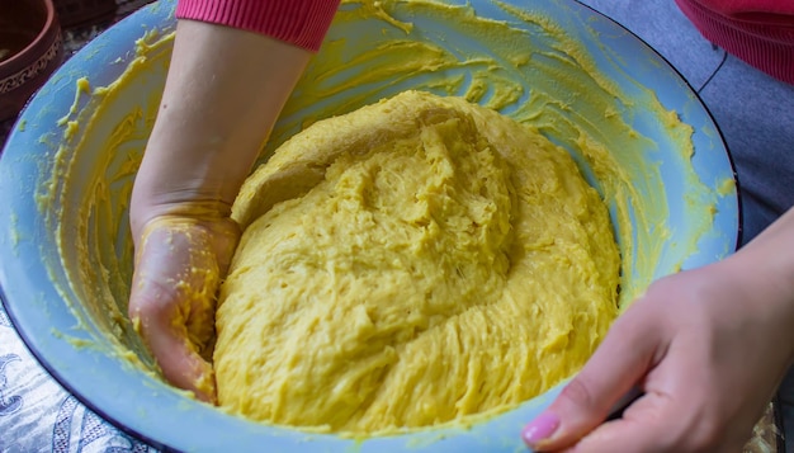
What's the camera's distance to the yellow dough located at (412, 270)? 598 millimetres
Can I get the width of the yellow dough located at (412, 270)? 240 millimetres
